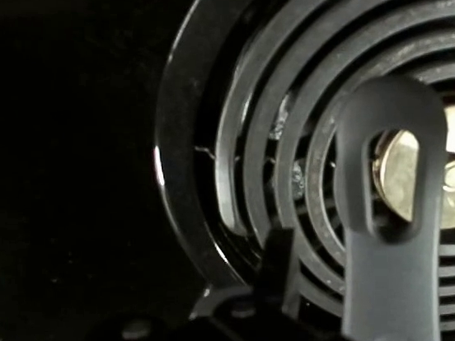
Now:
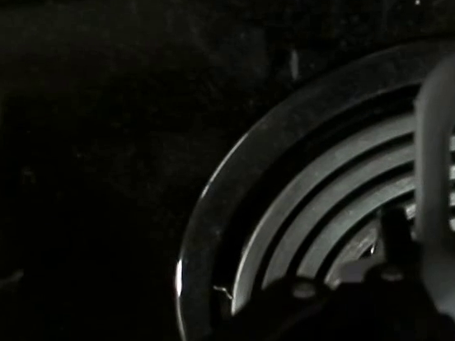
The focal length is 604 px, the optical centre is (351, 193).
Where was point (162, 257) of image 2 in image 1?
[138, 111]
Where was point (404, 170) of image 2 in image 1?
[394, 6]
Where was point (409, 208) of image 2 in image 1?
[398, 53]
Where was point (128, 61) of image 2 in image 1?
out of view
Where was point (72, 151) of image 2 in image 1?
out of view
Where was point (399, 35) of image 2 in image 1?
out of view
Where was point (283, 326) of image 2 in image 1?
on the gripper
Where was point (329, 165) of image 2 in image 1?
out of view
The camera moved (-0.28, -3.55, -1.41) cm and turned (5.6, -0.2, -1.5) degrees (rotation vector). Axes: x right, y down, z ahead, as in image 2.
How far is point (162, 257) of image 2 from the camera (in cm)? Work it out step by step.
In image 1: (138, 111)
Lens distortion: small
Corrected for the turn = (138, 111) rotated by (-5.6, 0.2, 1.5) degrees = (144, 165)
Disparity in y = 165 - 257 = -92 px
Pixels from centre = 165 - 193 = -28 px
Depth = (focal length * move down - pixels from centre * move ahead) / disparity = (604 * (-3.55) - (-28) * (-1.41)) / (-92) = (-2144.2 - 39.48) / (-92) = -2183.68 / (-92) = 23.7 cm
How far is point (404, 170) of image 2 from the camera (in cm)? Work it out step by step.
In image 1: (394, 6)
Lens distortion: small
Corrected for the turn = (394, 6) rotated by (-5.6, 0.2, 1.5) degrees = (399, 70)
Disparity in y = 70 - 170 = -100 px
Pixels from centre = 70 - 193 = -123 px
Depth = (focal length * move down - pixels from centre * move ahead) / disparity = (604 * (-3.55) - (-123) * (-1.41)) / (-100) = (-2144.2 - 173.43) / (-100) = -2317.63 / (-100) = 23.2 cm
